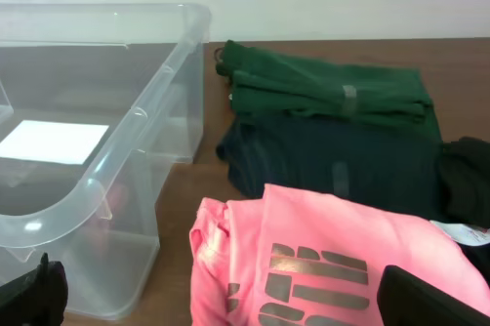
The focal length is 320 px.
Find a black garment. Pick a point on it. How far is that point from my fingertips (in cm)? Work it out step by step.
Where the fingertips would meet: at (220, 290), depth: about 9.5 cm
Black garment: at (364, 162), depth: about 28.5 cm
Forward = object depth - fingertip depth = 28.5 - 9.5 = 19.0 cm
Right of the fingertips: about 12.9 cm
Down from the fingertips: about -4.6 cm
Straight-line distance = sqrt(forward^2 + right^2 + down^2) = sqrt(19.0^2 + 12.9^2 + (-4.6)^2) = 23.4 cm
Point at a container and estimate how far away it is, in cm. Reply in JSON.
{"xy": [59, 86], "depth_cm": 39.5}
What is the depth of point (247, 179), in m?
0.304
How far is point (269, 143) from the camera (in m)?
0.313
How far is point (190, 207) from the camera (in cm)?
30.0
